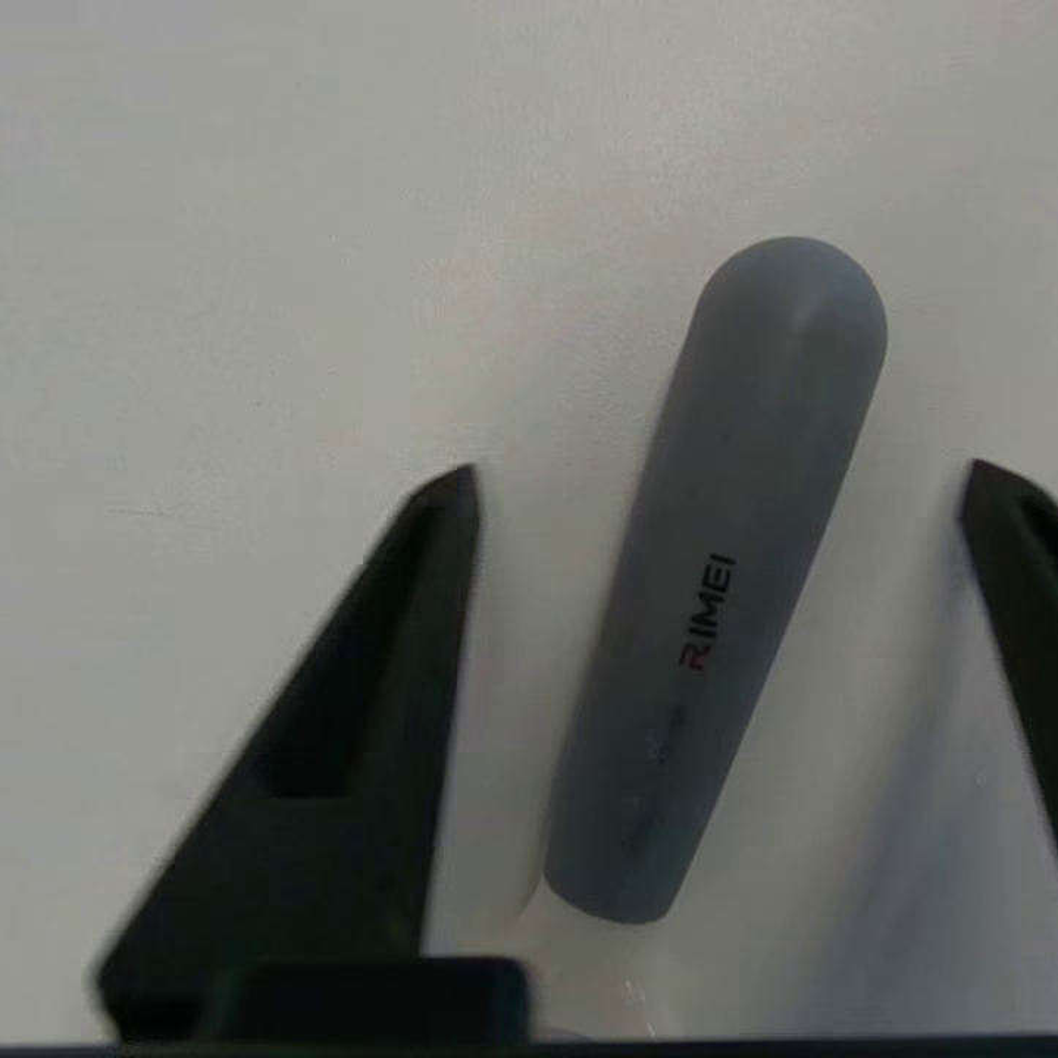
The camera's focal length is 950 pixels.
Q1. Tell me the width of the grey handle in the real world.
A1. Approximately 2.1cm.

Q2. Longest side of the grey handle — how long?
A2. Approximately 8.3cm.

Q3. What's the z-distance of the grey handle from the camera?
A3. Approximately 10.4cm.

